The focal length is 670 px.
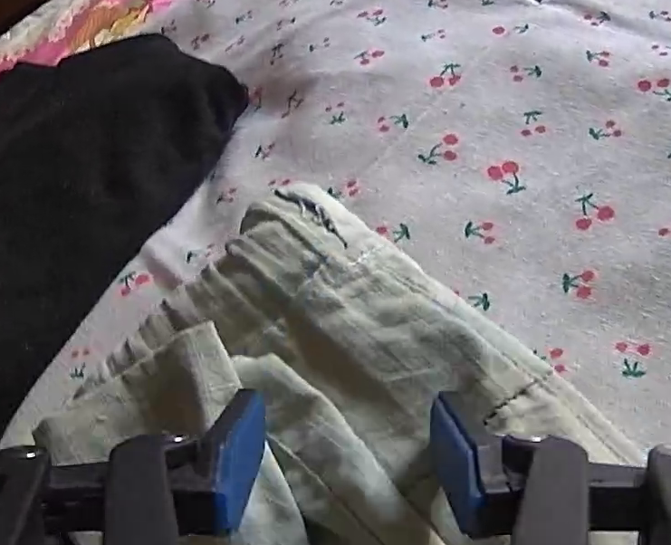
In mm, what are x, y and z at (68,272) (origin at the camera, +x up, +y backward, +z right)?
(-1, -268, -112)

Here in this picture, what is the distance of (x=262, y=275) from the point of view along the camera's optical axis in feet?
0.652

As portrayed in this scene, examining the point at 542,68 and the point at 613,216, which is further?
the point at 542,68

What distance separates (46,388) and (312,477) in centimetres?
14.9

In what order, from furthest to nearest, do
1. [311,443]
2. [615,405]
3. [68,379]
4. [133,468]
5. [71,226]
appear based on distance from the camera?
[71,226], [68,379], [615,405], [311,443], [133,468]

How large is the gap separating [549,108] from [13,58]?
0.551 meters

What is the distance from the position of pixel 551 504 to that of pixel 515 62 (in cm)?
23.8

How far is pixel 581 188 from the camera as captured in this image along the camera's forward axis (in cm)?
22.8

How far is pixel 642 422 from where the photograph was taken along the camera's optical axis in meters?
0.166

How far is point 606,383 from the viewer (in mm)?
179

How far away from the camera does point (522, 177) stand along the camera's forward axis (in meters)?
0.239

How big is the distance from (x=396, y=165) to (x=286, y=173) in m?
0.049

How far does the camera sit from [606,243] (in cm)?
20.9

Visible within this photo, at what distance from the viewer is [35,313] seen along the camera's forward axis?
10.16 inches

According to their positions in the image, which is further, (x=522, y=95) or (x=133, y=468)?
(x=522, y=95)

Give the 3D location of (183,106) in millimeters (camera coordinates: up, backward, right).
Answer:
(79, -309, -72)

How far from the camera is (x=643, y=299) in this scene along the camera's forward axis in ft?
0.623

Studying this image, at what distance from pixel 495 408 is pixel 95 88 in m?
0.273

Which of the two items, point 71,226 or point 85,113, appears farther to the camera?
point 85,113

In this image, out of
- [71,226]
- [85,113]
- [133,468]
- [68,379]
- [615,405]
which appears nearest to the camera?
[133,468]

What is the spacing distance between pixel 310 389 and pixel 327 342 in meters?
0.023

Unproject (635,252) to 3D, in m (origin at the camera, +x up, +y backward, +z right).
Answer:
(0.006, -0.201, 0.096)

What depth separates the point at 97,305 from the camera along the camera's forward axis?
26.9cm
